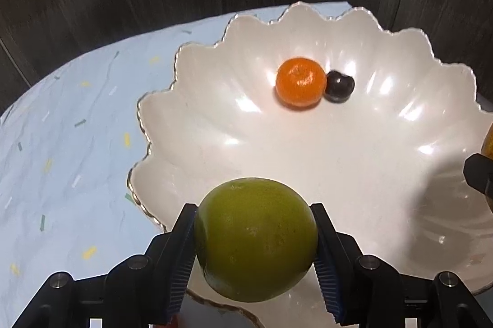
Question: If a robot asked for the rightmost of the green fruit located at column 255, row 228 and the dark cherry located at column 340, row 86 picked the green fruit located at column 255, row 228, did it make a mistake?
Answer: Yes.

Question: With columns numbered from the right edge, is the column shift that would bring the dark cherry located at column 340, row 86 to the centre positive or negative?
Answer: Positive.

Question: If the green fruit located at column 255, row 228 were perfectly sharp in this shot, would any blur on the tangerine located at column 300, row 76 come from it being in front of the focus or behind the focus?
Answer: Behind the focus.

